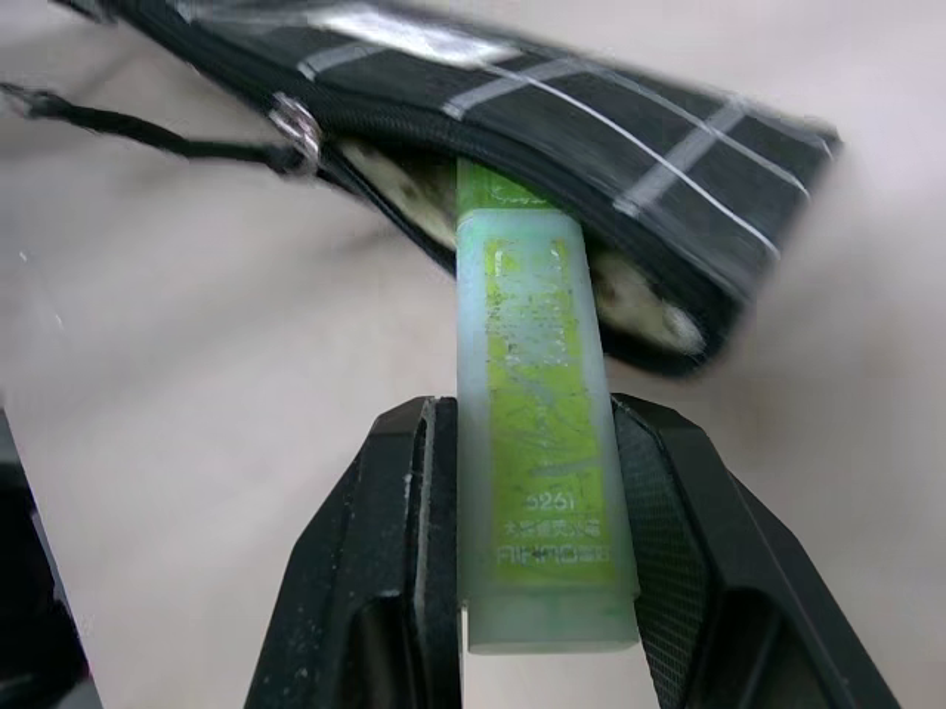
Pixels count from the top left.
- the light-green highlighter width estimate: 0.023m
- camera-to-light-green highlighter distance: 0.104m
